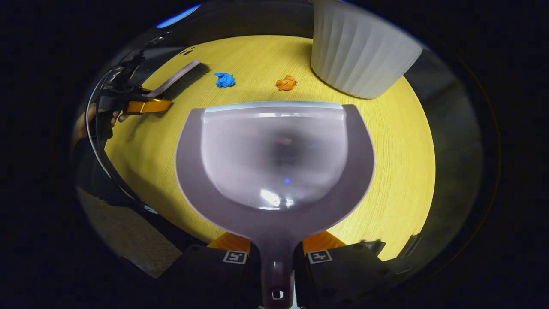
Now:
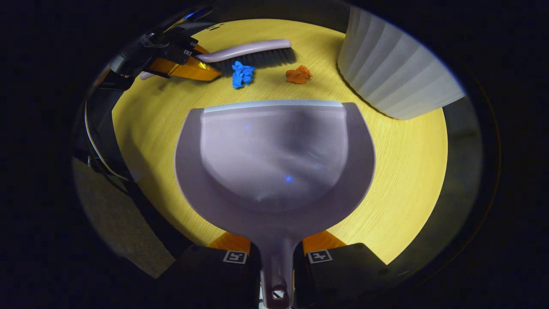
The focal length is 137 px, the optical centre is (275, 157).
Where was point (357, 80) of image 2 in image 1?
[331, 76]
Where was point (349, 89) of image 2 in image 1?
[327, 85]
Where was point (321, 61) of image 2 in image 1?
[298, 68]
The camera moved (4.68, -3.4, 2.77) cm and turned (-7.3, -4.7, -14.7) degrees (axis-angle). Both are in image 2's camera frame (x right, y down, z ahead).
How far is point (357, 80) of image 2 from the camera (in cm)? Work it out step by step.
Same point in image 1: (331, 76)
Lens distortion: too large to triangulate
Depth by eye ~ 13.6 cm
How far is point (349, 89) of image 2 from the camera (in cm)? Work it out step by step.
Same point in image 1: (327, 85)
Lens distortion: too large to triangulate
Depth by eye ~ 16.7 cm
